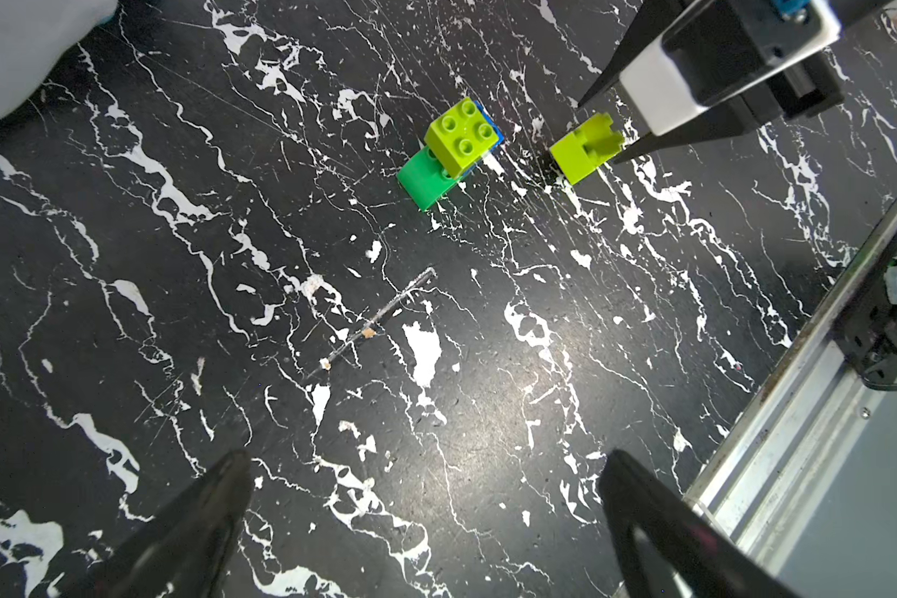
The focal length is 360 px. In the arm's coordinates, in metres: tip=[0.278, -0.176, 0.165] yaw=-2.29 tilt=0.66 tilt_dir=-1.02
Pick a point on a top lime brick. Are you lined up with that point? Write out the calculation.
Top lime brick: pixel (460, 135)
Spot straight below the gripper: (377, 386)
Offset right in the image ≈ 0.040 m
Offset up in the image ≈ 0.143 m
Image right, in the arm's axes = (cos(yaw), sin(yaw)) = (cos(-2.29), sin(-2.29)) = (-0.659, -0.752)
Image up, in the arm's axes = (-sin(yaw), cos(yaw)) = (0.752, -0.659)
Move = offset right · image right + offset up · image up = 0.040 · (-0.659, -0.752) + 0.143 · (0.752, -0.659) = (0.081, -0.124) m
Target = tip + move = (0.278, -0.176) + (0.081, -0.124) = (0.359, -0.300) m
Distance to move = √(0.081² + (-0.124)²) = 0.148 m
Lined up (within 0.02 m)? 0.148 ≥ 0.02, so no
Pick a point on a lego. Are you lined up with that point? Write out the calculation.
Lego: pixel (589, 144)
Spot straight below the gripper: (377, 386)
Offset right in the image ≈ 0.147 m
Offset up in the image ≈ 0.161 m
Image right, in the arm's axes = (cos(yaw), sin(yaw)) = (cos(-2.29), sin(-2.29)) = (-0.659, -0.752)
Image up, in the arm's axes = (-sin(yaw), cos(yaw)) = (0.752, -0.659)
Move = offset right · image right + offset up · image up = 0.147 · (-0.659, -0.752) + 0.161 · (0.752, -0.659) = (0.024, -0.217) m
Target = tip + move = (0.278, -0.176) + (0.024, -0.217) = (0.302, -0.393) m
Distance to move = √(0.024² + (-0.217)²) = 0.218 m
Lined up (within 0.02 m)? 0.218 ≥ 0.02, so no
